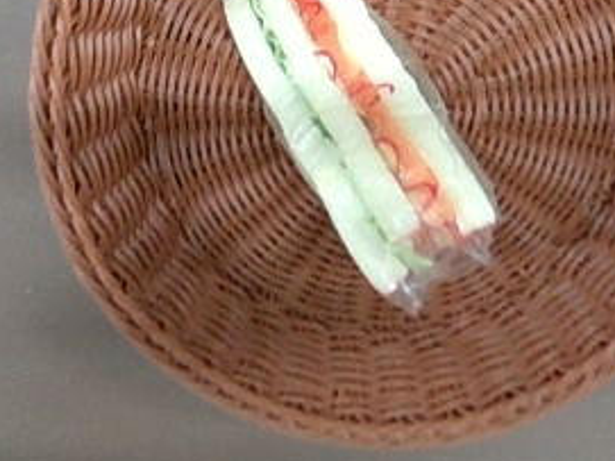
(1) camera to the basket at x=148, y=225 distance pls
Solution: 39.4 centimetres.
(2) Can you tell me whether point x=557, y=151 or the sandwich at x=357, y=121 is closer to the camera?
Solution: The sandwich at x=357, y=121.
